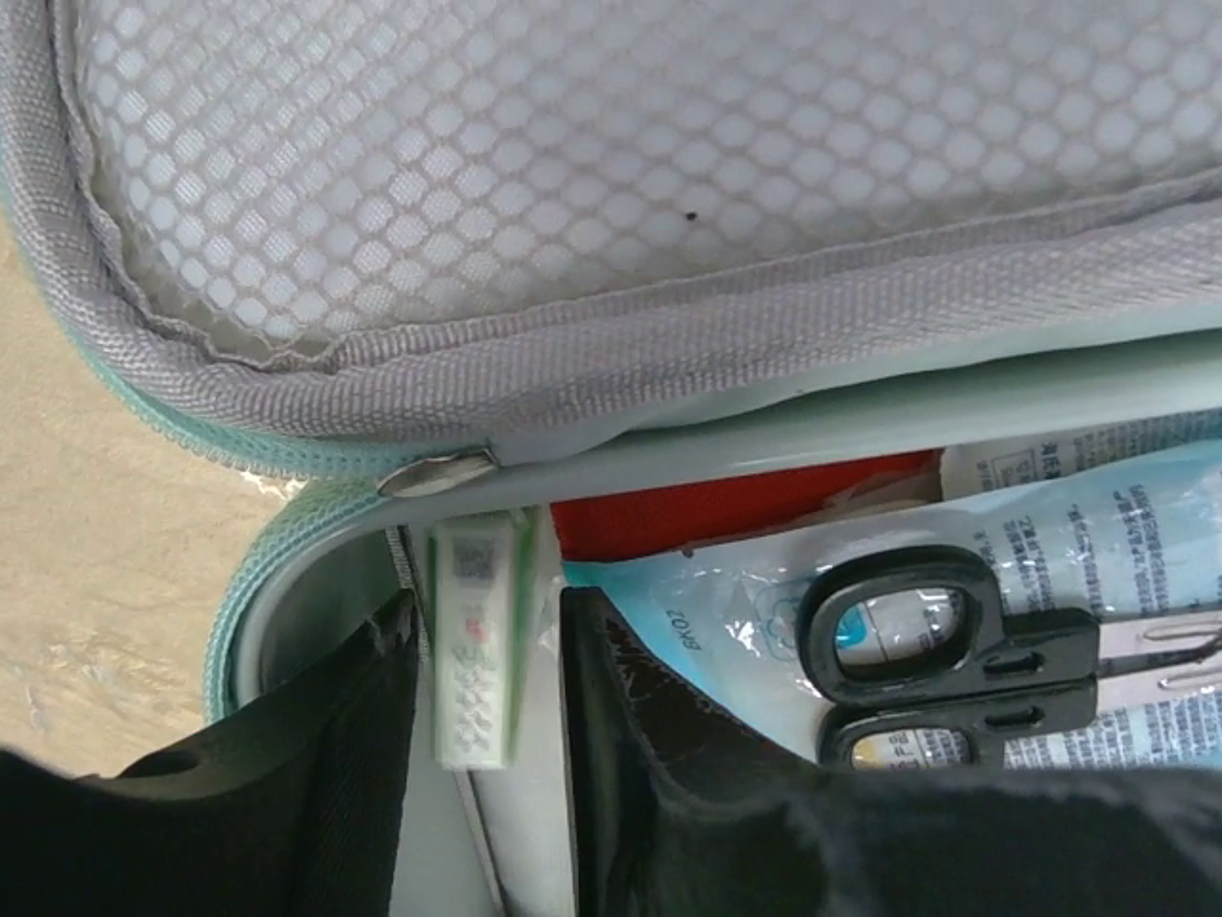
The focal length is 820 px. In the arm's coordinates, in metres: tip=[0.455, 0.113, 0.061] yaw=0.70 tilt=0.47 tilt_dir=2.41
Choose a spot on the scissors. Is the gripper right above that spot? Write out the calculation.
Scissors: pixel (1037, 669)
Spot straight below the gripper: (504, 604)
Gap right in the image ~ 0.090 m
Gap up in the image ~ -0.002 m
Image right, in the arm's axes = (cos(yaw), sin(yaw)) = (cos(0.70), sin(0.70)) = (0.765, 0.644)
Image up, in the arm's axes = (-sin(yaw), cos(yaw)) = (-0.644, 0.765)
Move = gap right * image right + gap up * image up = 0.090 * (0.765, 0.644) + (-0.002) * (-0.644, 0.765) = (0.070, 0.056) m
Goal = tip + move = (0.455, 0.113) + (0.070, 0.056) = (0.525, 0.169) m
Distance to move = sqrt(0.070**2 + 0.056**2) = 0.090 m
Lined up (within 0.02 m)? 0.090 >= 0.02, so no
